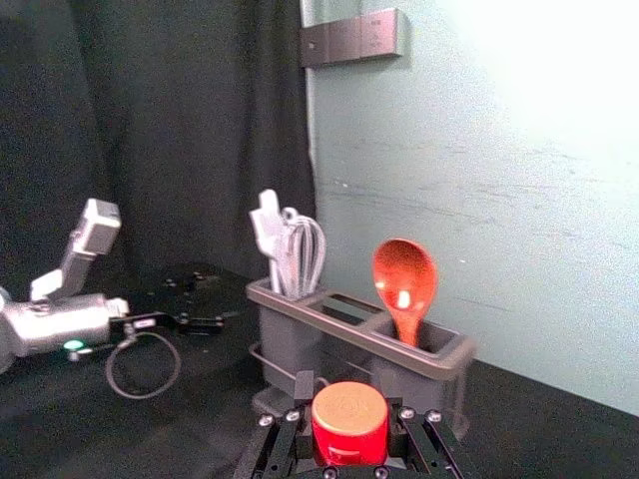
the spot at [508, 362] vs the spot at [30, 348], which is further away
Answer:
It's the spot at [508, 362].
At which pixel can you see the dark curtain, and how far away, in centimetres?
Answer:
[181, 131], 88.1 cm
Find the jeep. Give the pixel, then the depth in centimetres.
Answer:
I can't tell, because I don't see any jeep.
